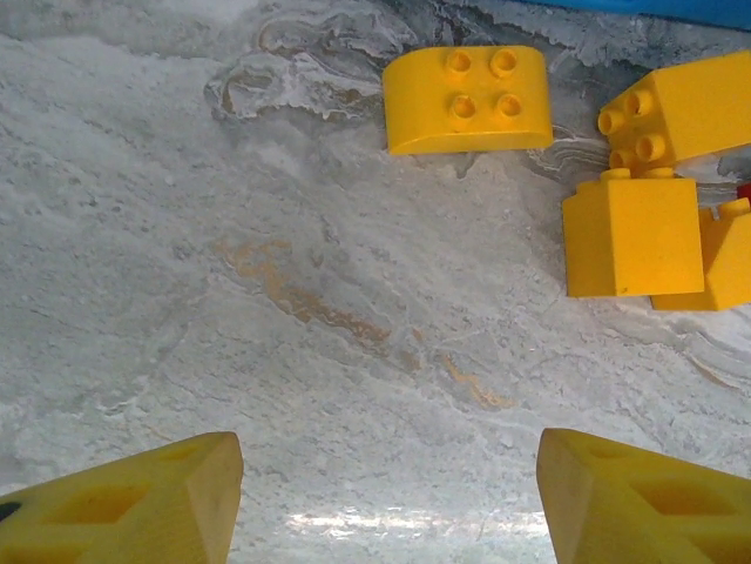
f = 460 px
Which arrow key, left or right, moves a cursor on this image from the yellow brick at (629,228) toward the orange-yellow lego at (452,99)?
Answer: left
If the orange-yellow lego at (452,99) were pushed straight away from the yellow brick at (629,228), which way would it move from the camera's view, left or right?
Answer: left
